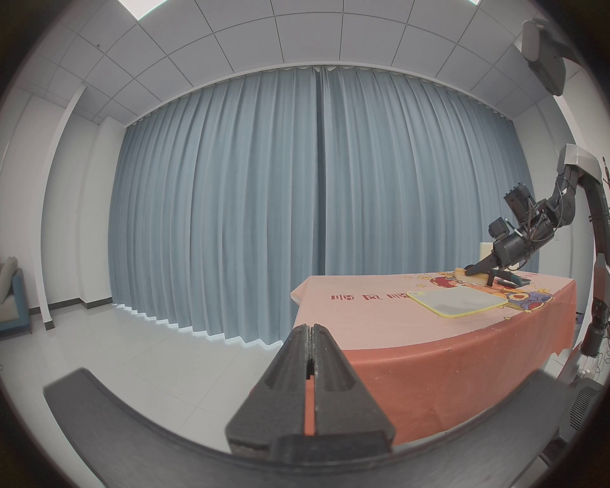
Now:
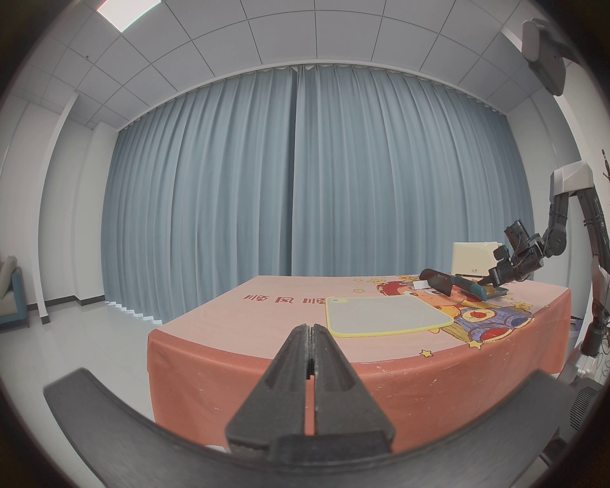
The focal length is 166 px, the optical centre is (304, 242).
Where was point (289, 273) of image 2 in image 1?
[323, 272]
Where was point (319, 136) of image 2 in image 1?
[348, 137]
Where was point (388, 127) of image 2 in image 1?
[410, 131]
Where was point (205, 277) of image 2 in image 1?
[231, 278]
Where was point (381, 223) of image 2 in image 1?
[407, 223]
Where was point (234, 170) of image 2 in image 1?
[262, 168]
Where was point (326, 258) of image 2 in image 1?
[357, 257]
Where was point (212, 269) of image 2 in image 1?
[239, 270]
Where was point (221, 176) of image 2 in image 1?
[247, 174]
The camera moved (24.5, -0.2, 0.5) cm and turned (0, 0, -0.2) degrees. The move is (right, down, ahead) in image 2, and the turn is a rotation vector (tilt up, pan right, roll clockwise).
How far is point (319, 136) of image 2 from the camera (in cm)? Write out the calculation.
Same point in image 1: (348, 137)
Lens distortion: too large to triangulate
Estimated depth: about 123.6 cm
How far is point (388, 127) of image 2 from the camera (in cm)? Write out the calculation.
Same point in image 1: (410, 131)
Lens distortion: too large to triangulate
Estimated depth: about 119.9 cm
